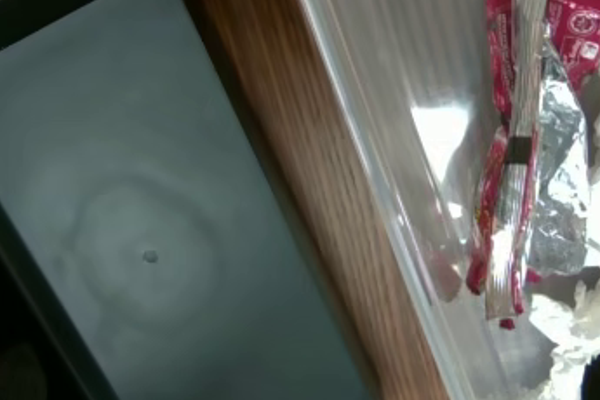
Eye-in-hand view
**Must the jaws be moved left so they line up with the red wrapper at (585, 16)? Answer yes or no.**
No

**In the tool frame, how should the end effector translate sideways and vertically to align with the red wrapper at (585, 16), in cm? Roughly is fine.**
10 right; 4 up

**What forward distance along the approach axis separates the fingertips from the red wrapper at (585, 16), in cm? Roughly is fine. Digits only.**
13

